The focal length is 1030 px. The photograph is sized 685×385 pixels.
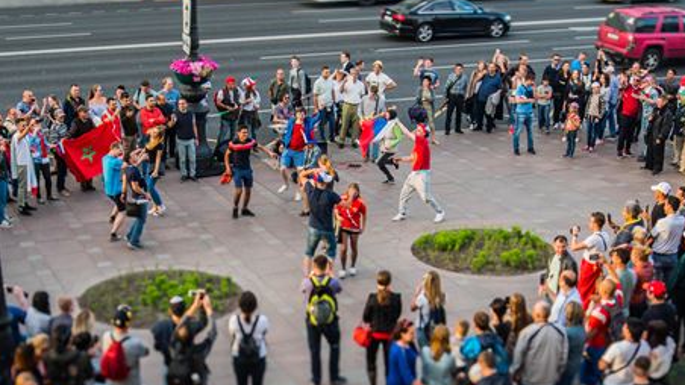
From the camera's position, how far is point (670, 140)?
23.1 m

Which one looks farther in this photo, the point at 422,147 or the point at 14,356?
the point at 422,147

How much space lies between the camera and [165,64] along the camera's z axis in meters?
28.5

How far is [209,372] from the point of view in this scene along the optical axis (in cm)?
1118

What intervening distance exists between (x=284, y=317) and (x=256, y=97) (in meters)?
7.81

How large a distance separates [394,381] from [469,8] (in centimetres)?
2495

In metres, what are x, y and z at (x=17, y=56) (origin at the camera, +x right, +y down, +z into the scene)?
(-9.28, -3.87, 29.16)

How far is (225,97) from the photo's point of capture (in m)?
20.0

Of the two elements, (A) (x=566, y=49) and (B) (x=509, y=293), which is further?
(A) (x=566, y=49)

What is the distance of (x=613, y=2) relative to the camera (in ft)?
140

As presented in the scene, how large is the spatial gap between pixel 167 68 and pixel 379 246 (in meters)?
13.6

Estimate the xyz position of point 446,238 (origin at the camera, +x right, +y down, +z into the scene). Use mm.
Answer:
(1611, 718, 16055)

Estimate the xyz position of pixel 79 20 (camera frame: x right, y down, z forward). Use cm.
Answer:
(-927, -607, 3607)

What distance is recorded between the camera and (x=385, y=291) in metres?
11.0

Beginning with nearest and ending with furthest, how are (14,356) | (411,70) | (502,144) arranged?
1. (14,356)
2. (502,144)
3. (411,70)

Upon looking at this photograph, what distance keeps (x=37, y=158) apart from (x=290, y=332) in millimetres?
6664

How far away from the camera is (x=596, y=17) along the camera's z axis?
3882cm

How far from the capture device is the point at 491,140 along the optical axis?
22.7 metres

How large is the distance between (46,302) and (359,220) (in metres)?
5.08

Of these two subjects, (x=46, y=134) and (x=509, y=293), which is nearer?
(x=509, y=293)

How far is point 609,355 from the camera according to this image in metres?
10.2

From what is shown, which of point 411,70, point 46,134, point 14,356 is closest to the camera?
point 14,356

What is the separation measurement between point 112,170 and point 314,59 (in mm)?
14508
